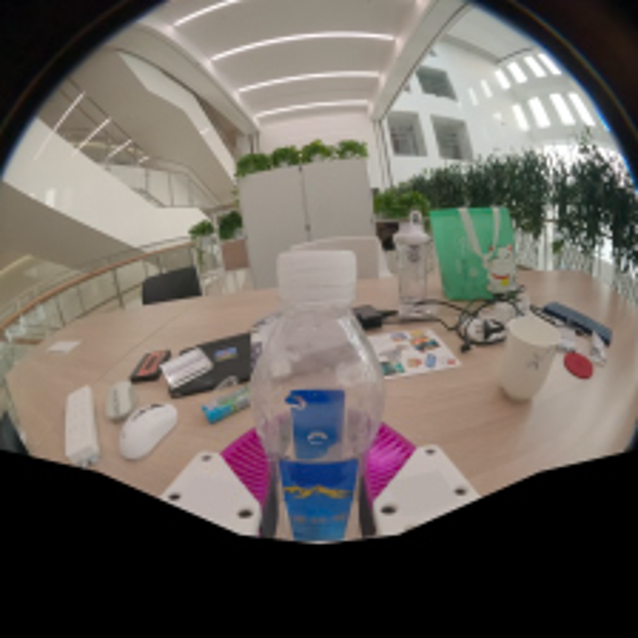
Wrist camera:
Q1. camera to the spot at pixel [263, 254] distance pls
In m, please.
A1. 2.914

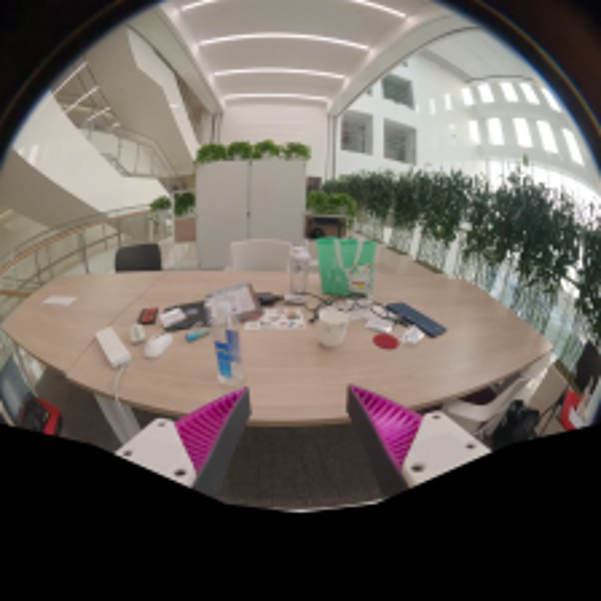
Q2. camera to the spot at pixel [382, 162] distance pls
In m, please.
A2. 6.046

